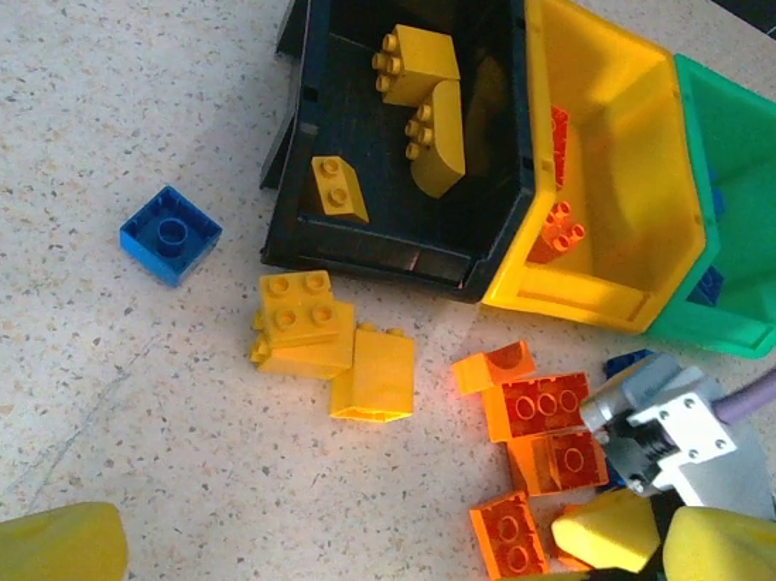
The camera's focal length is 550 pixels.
**Give the straight-line distance between the green bin at (761, 177) and the tool tip. No need to be exact. Reply in plain English.**
Approximately 44 centimetres.

**Give the straight-line distance between the blue brick at (168, 233) and the tool tip. No need to be exact. Reply in plain English.**
Approximately 21 centimetres.

**Give the straight-line distance between the black bin at (358, 255) and the tool tip. No need to be exact. Reply in plain English.**
Approximately 19 centimetres.

**Give the straight-line distance between the yellow bin at (612, 120) and the tool tip. No need to be exact. Reply in plain English.**
Approximately 37 centimetres.

